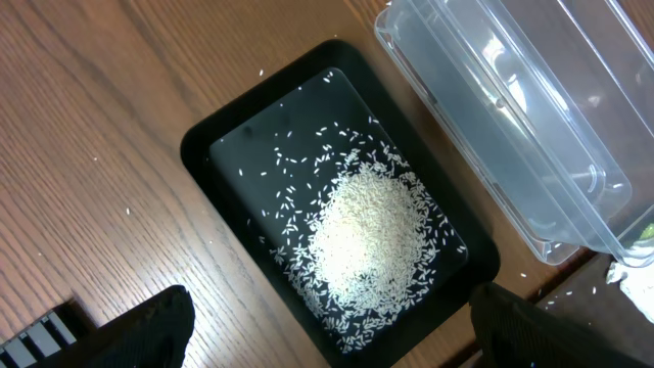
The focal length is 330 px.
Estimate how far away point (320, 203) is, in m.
0.33
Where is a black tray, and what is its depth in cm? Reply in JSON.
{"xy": [228, 147], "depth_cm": 32.2}
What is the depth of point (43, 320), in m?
0.28
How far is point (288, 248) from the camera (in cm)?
32.3
